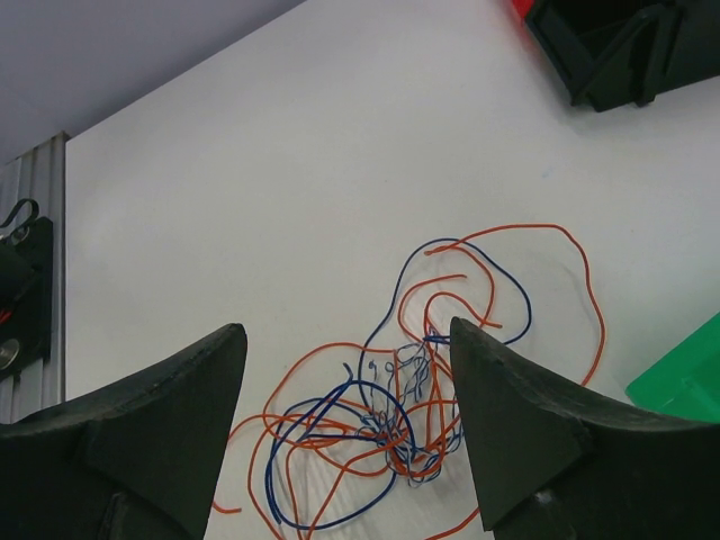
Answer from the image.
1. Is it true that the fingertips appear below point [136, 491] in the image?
no
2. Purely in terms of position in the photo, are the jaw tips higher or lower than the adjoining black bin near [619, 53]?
lower
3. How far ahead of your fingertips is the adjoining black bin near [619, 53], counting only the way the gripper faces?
22 cm
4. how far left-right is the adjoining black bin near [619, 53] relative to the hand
18 cm to the right
